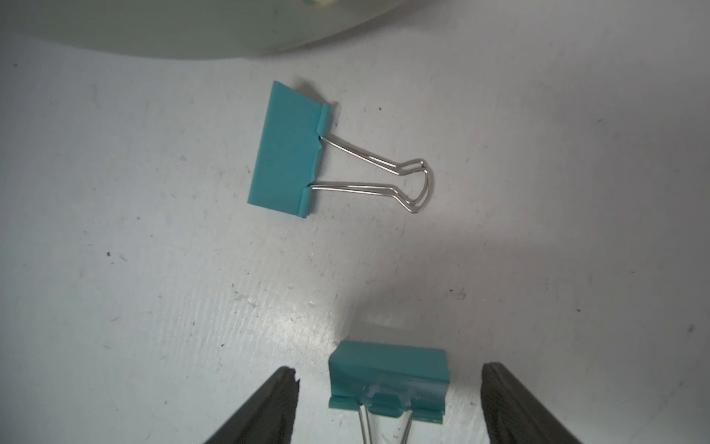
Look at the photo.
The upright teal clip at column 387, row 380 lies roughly 0.5 centimeters from the fingertips.
